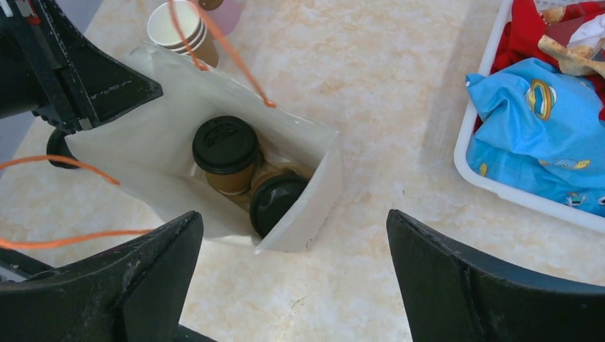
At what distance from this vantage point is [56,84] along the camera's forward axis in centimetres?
21.8

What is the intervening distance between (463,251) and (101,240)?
1.955 ft

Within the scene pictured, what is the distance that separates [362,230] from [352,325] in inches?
5.40

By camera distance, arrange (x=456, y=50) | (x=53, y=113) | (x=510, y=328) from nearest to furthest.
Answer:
(x=510, y=328), (x=53, y=113), (x=456, y=50)

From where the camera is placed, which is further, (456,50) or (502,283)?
(456,50)

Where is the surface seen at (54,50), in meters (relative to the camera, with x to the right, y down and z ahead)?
(-0.176, -0.087, 0.216)

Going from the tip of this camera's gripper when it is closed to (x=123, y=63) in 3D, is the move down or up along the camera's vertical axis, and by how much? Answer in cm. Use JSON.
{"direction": "up", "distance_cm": 11.9}

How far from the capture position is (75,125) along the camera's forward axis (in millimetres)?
232

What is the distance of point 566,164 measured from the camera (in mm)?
365

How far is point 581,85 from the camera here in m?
0.352

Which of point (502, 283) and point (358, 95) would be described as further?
point (358, 95)

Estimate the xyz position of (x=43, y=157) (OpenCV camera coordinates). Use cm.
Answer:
(-47.9, -2.8, 56.3)

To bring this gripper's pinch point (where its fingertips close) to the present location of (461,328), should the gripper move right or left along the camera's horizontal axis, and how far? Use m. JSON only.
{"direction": "right", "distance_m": 0.047}

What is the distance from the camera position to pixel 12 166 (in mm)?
598

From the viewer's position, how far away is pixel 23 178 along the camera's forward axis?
23.07 inches

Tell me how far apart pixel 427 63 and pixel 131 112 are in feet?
1.539

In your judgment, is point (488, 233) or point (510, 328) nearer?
point (510, 328)

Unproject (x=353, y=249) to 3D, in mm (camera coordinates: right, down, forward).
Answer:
(77, 115, 468)

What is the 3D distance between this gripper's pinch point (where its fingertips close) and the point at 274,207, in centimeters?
22.2

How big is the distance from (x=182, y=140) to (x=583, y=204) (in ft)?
1.793

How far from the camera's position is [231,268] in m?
0.486

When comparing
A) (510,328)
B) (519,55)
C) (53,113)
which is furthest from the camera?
(519,55)

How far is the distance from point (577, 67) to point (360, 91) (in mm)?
287

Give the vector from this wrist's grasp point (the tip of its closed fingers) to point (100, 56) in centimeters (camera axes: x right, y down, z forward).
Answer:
(-16.6, -11.9, 10.8)

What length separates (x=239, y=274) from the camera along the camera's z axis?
0.481 metres

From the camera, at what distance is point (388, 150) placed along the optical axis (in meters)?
0.503

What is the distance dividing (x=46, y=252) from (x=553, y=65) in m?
0.835
